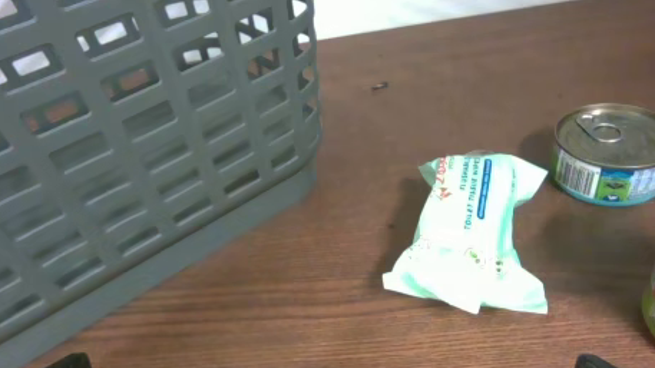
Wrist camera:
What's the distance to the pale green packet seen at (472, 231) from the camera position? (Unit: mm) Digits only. 254
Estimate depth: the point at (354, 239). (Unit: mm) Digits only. 320
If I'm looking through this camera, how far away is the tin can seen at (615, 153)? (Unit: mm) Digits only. 297
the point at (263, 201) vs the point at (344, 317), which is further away point at (263, 201)
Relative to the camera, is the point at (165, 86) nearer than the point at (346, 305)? yep
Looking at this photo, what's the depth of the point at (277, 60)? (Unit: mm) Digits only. 279
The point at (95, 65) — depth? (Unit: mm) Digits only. 215
